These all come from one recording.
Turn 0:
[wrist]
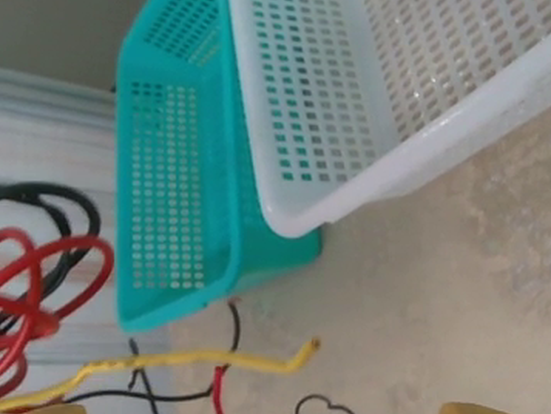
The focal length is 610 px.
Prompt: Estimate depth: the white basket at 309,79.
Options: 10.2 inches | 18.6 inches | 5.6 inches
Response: 18.6 inches

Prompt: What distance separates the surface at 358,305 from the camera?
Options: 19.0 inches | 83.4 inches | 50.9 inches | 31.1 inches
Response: 19.0 inches

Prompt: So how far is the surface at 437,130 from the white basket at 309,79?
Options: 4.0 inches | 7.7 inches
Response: 7.7 inches

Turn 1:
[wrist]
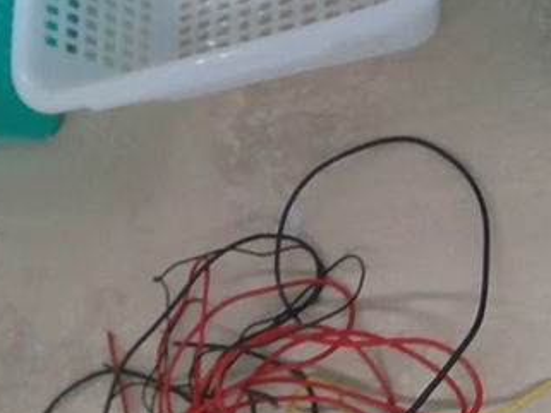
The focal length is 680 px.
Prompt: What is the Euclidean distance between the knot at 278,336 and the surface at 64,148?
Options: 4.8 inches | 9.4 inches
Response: 9.4 inches

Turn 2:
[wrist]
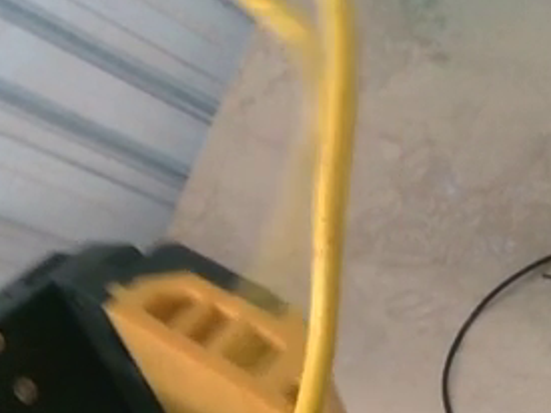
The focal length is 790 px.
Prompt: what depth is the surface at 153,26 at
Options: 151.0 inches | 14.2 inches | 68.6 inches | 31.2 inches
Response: 31.2 inches

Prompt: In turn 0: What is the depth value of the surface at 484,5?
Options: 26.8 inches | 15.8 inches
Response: 15.8 inches

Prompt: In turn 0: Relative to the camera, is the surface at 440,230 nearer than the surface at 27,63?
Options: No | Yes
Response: Yes

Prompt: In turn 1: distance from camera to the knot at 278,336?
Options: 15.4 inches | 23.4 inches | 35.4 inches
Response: 15.4 inches

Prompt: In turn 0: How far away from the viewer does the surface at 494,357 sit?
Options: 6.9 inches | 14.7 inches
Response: 14.7 inches

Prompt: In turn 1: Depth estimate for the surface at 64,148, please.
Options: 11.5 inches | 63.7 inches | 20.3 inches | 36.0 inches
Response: 20.3 inches

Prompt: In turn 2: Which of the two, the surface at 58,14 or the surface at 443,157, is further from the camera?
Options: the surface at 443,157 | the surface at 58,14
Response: the surface at 58,14

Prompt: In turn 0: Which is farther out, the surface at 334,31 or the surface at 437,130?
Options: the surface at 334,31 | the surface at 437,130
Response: the surface at 334,31

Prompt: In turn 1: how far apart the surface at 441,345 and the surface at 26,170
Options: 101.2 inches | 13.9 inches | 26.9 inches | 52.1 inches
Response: 13.9 inches

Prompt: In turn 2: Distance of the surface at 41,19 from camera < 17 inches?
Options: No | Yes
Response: No

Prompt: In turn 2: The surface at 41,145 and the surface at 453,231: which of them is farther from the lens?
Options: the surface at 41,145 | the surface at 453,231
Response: the surface at 41,145

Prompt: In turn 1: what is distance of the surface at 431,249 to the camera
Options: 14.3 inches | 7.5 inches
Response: 14.3 inches

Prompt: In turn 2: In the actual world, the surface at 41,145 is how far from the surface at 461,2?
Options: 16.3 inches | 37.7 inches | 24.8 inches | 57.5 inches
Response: 16.3 inches

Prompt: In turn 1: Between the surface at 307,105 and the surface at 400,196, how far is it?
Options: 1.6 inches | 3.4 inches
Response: 3.4 inches

